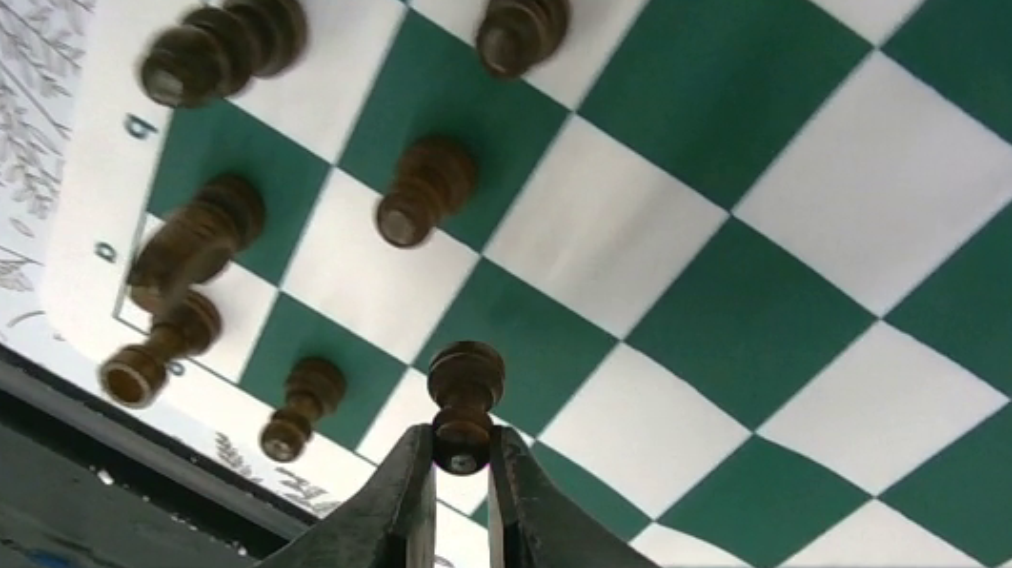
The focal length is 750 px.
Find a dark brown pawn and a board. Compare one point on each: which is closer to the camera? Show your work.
Dark brown pawn: at (313, 384), depth ≈ 18.7 cm
Board: at (757, 250), depth ≈ 15.0 cm
Comparison: 15.0 < 18.7
Answer: board
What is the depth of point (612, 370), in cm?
17.4
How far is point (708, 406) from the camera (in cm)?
17.2
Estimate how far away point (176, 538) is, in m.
0.250
